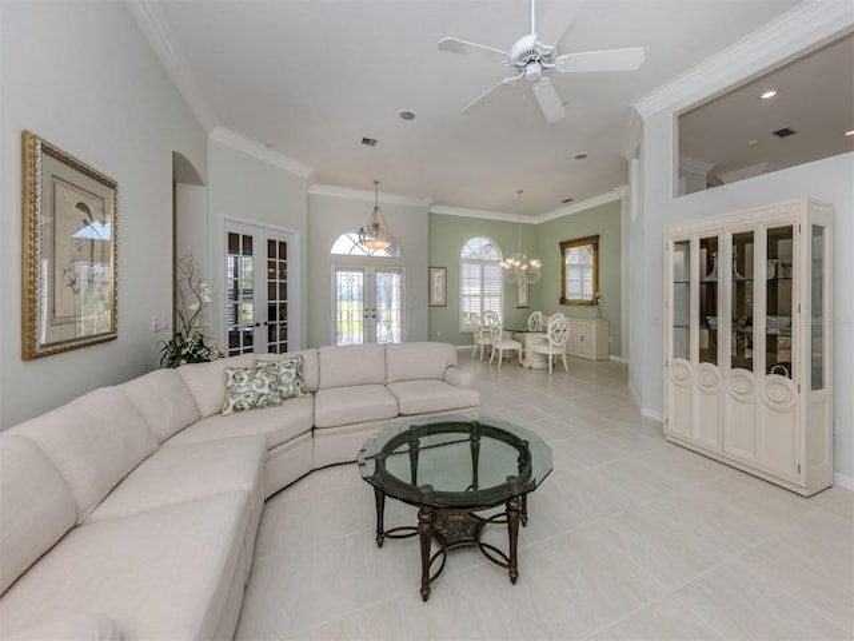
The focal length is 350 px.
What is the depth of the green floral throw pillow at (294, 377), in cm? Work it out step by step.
Edge pixels: (288, 356), (295, 397)
Actual size ≈ 35.0 cm
Size in the image = √((295 − 288)² + (397 − 356)²) = 42 px
Distance from the camera = focal length × actual size ÷ size in the image = 350 × 35.0 ÷ 42 = 291.7 cm
